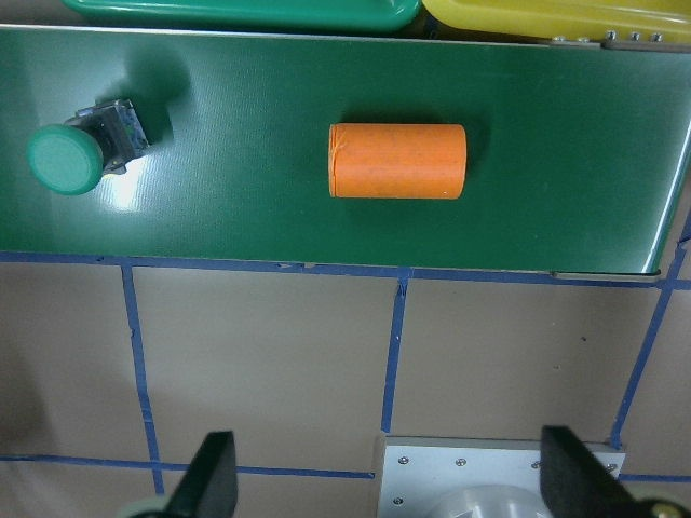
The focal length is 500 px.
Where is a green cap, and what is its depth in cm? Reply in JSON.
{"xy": [66, 157], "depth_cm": 26.4}
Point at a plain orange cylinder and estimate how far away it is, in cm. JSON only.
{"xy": [378, 161], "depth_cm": 28.6}
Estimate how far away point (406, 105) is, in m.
0.314
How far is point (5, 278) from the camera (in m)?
0.447
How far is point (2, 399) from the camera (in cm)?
50.5
